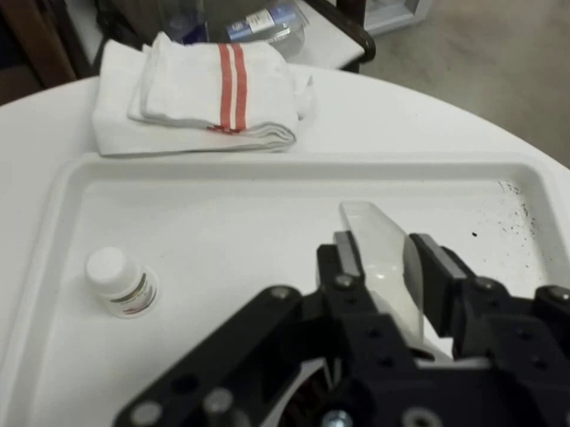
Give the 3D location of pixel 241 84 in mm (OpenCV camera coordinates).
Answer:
(-44, -134, 453)

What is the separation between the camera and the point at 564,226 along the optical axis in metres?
0.374

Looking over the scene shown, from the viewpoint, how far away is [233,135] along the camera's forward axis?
16.53 inches

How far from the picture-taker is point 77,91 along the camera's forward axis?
49.6 cm

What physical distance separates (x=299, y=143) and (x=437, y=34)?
65.22 inches

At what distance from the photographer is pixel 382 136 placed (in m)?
0.468

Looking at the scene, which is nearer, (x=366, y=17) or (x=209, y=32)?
(x=209, y=32)

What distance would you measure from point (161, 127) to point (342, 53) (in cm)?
48.5

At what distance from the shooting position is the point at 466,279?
0.428 ft

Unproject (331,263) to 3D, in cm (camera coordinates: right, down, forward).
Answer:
(1.6, 1.7, 14.8)

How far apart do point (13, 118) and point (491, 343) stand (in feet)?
1.705

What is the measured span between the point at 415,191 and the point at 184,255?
8.90 inches

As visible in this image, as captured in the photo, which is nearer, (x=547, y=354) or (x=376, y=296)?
(x=547, y=354)

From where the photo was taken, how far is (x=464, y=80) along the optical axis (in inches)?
66.42

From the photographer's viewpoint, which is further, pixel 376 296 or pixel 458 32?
pixel 458 32

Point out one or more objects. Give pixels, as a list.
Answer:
- narrow clear strip (380,252)

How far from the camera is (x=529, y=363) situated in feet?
0.286

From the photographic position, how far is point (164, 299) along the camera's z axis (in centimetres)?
36.8
